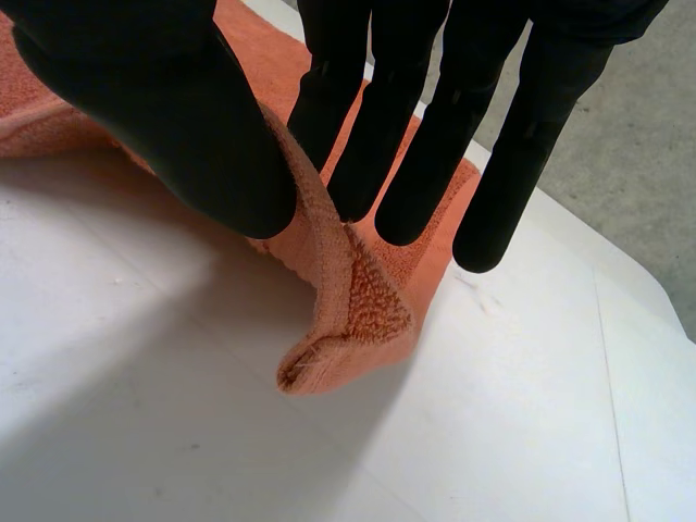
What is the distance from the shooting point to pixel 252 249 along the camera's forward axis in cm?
19.1

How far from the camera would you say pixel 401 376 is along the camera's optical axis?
0.18 m

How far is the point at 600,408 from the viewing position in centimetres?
24.2

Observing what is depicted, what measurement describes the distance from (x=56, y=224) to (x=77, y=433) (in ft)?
0.26

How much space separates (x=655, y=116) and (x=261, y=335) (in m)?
0.56

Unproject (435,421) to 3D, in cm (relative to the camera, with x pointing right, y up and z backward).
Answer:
(3.7, -6.6, -17.2)

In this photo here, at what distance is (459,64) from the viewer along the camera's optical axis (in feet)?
0.39

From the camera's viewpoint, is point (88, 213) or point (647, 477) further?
point (647, 477)

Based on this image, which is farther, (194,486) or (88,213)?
(88,213)

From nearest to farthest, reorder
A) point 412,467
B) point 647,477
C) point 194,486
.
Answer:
point 194,486 → point 412,467 → point 647,477

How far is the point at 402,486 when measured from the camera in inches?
5.63

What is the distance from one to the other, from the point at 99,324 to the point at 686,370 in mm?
439

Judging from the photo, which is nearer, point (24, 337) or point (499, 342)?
point (24, 337)

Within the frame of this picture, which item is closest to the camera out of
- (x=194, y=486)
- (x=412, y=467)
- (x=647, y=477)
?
(x=194, y=486)

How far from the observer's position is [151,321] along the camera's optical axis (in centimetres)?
14.1

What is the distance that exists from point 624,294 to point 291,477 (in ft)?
1.39

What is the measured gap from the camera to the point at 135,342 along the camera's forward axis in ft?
0.44

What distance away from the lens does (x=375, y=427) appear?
0.15m

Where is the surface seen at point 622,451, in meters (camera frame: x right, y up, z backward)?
(0.146, -0.102, -0.222)

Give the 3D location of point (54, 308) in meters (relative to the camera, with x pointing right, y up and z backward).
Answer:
(-0.087, -0.015, -0.128)

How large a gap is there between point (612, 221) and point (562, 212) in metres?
0.08

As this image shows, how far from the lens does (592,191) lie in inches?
22.25

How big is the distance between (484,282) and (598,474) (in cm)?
12.3
